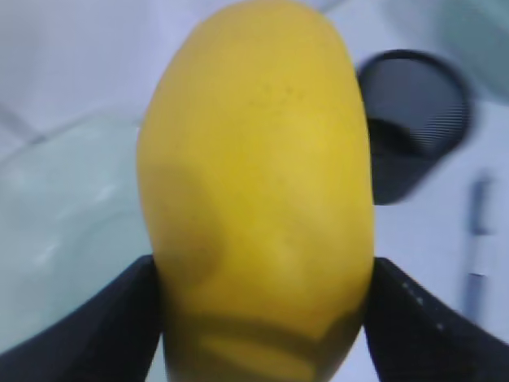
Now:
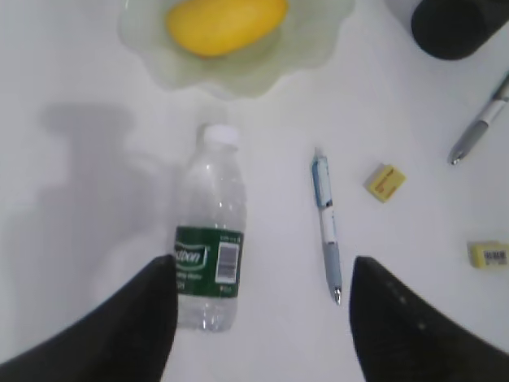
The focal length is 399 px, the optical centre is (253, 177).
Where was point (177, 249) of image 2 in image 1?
out of view
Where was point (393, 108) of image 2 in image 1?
hidden
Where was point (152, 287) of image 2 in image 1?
on the gripper
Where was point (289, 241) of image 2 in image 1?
out of view
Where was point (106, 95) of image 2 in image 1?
out of view
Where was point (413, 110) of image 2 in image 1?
hidden
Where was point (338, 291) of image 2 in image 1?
out of view
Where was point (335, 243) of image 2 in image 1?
out of view
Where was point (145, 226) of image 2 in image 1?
out of view
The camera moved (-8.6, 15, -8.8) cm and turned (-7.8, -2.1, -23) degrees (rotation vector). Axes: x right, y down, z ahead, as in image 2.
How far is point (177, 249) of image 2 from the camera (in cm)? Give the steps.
Same point in image 1: out of view, so can't triangulate
Depth ≈ 32.2 cm
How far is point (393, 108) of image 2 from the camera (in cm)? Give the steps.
Same point in image 1: hidden, so can't triangulate
Depth ≈ 40.2 cm
